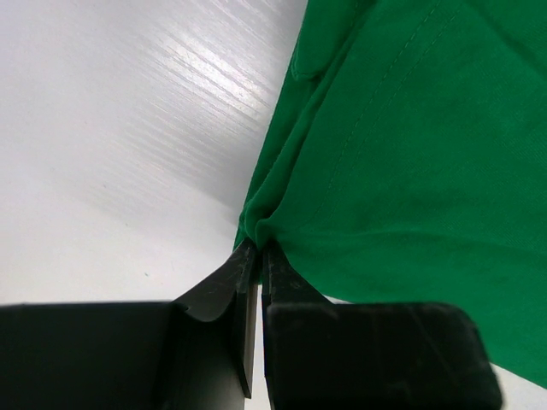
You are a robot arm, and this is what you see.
> What's the distance between the spot at pixel (512, 295) and the spot at pixel (72, 43)? I need it in cm.
22.3 cm
> Determine whether the spot at pixel (72, 43) is positioned at a distance of less than 5 cm from the camera.
No
> Where along the depth axis is the spot at pixel (373, 26), counting from the camera? I need it in cm.
10.6 cm
